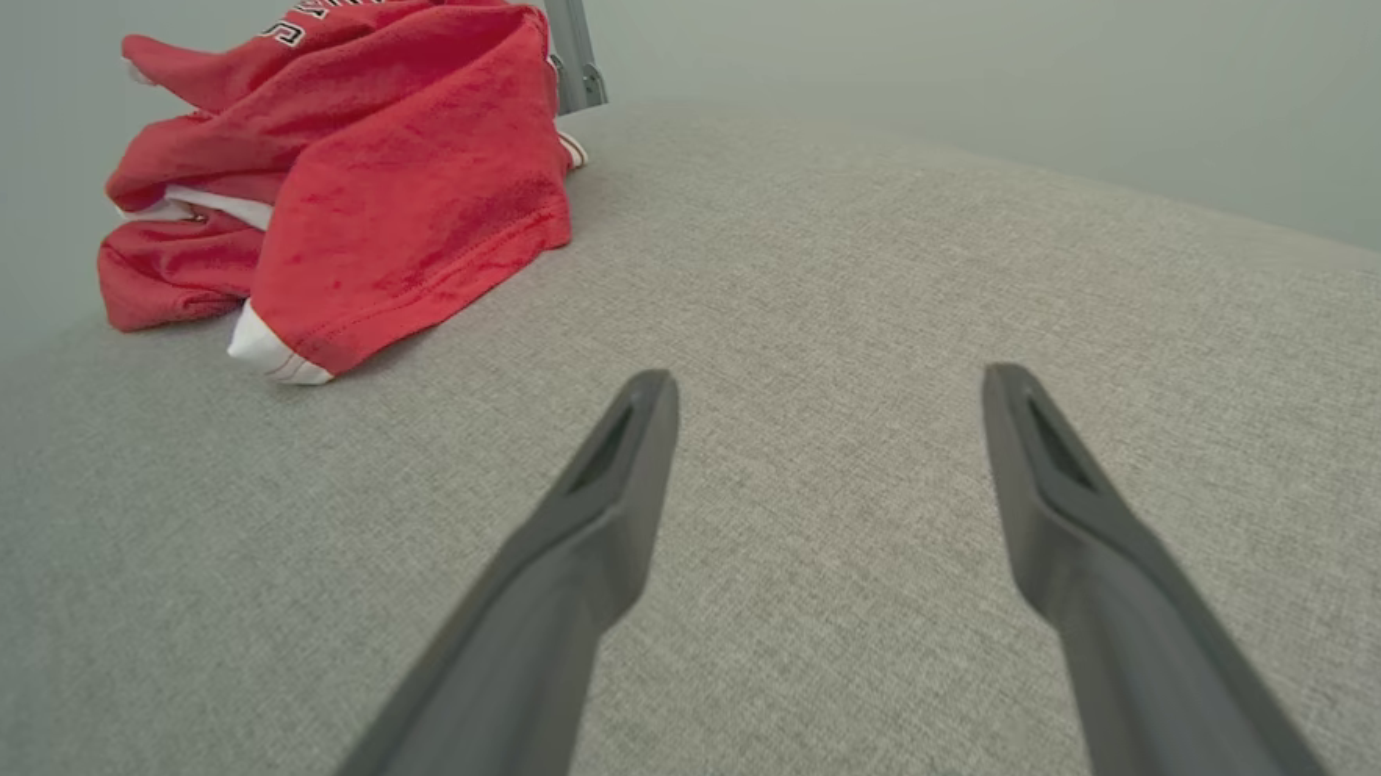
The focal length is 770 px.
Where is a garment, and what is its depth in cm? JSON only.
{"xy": [338, 201], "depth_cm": 30.2}
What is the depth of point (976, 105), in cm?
73.1
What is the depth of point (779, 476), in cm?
22.8
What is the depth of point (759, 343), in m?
0.281
